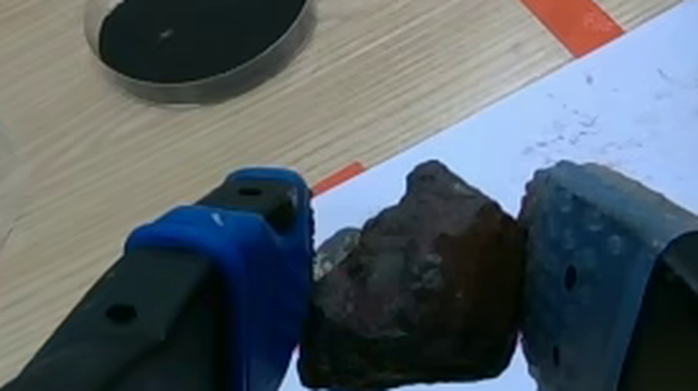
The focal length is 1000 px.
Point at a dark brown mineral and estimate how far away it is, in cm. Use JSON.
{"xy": [417, 280], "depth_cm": 13.7}
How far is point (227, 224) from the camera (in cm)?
11.9
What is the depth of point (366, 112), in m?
0.342
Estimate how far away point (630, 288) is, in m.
0.116
